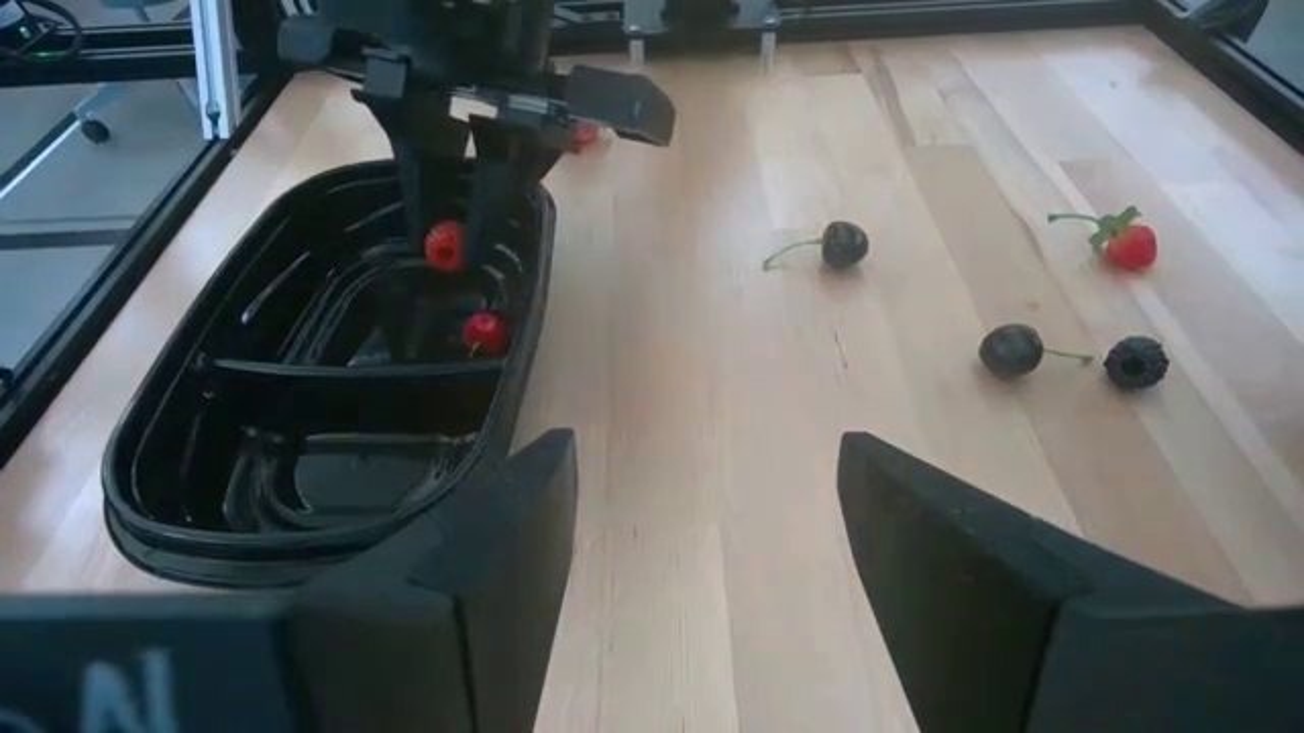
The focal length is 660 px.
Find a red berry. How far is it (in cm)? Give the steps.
Location: (445, 253)
Edge pixels: (443, 223), (446, 271)
Apparent span = sqrt((446 - 443)^2 + (271 - 223)^2) = 48 px
Actual span ≈ 2.3 cm
Distance from the camera = focal length * actual span / apparent span = 660 * 2.3 / 48 = 31.6 cm
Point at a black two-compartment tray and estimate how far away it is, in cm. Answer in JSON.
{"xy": [318, 414], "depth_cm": 29.1}
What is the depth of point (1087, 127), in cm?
45.1
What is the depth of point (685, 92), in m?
0.513
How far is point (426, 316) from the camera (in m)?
0.360
